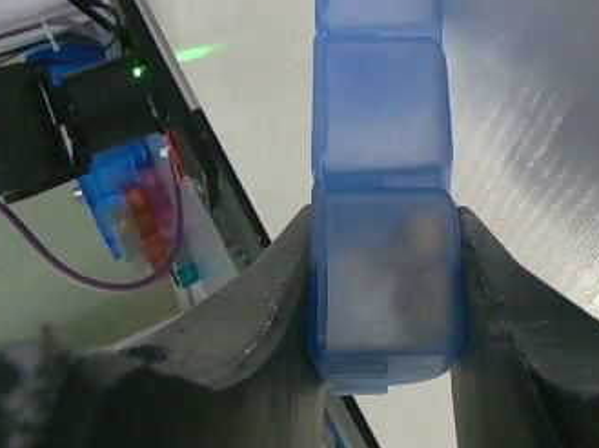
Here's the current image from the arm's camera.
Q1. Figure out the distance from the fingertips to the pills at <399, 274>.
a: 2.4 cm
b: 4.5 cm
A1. b

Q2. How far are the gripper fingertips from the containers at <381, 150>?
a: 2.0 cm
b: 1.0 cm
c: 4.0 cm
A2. c

